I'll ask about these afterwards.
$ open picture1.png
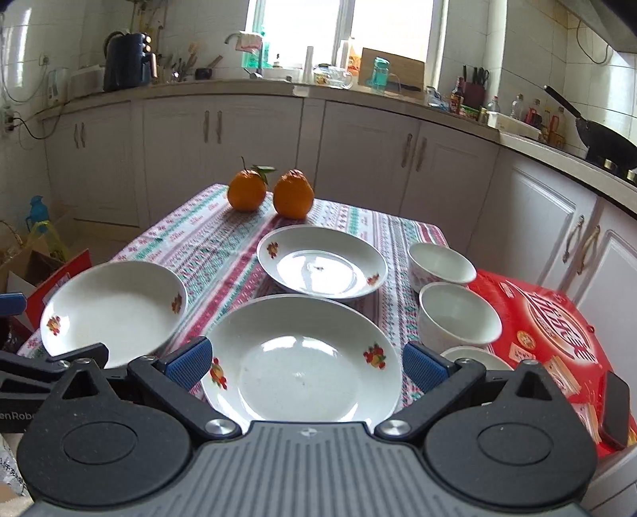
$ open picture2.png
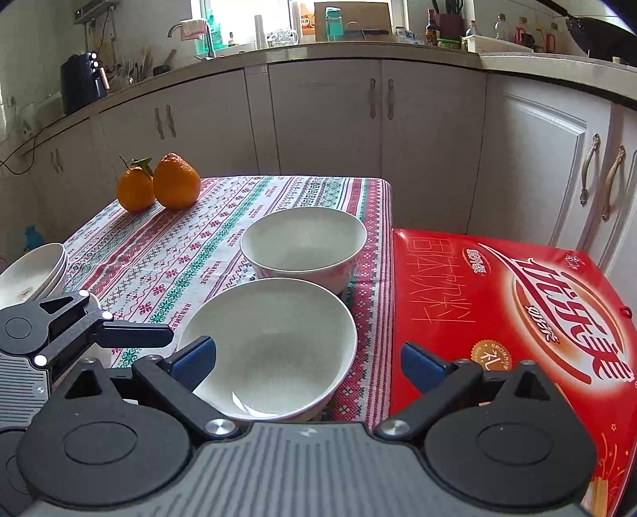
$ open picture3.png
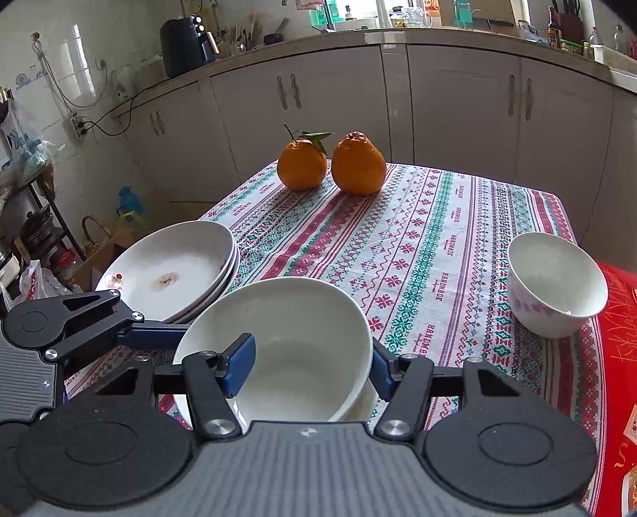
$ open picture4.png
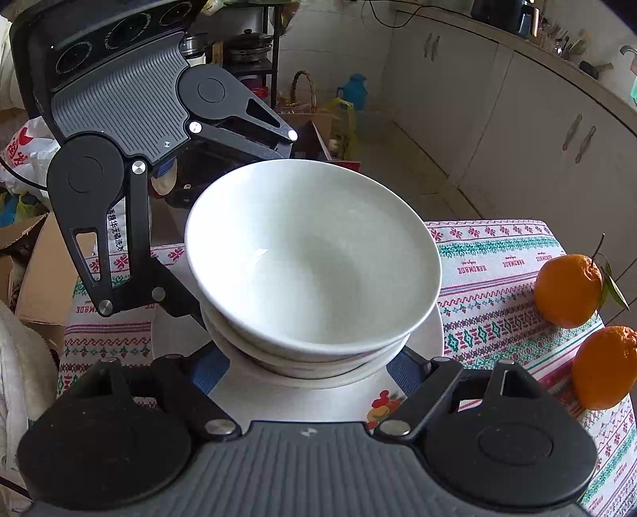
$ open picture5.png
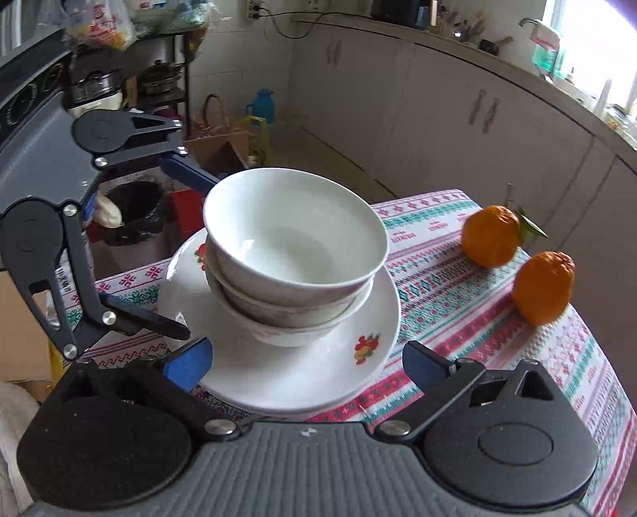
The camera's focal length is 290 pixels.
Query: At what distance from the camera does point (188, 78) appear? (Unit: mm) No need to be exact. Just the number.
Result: 991
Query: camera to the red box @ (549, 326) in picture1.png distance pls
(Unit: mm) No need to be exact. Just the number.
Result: 393
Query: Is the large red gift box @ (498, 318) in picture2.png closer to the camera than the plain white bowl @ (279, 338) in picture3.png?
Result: No
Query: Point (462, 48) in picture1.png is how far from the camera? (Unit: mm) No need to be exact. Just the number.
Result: 1112
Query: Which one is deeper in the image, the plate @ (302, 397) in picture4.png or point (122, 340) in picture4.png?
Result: point (122, 340) in picture4.png
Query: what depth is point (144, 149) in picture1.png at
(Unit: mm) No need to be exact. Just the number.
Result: 1156
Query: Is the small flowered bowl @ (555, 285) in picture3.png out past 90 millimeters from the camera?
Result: Yes
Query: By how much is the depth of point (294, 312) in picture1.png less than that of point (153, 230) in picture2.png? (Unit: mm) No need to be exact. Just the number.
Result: 86
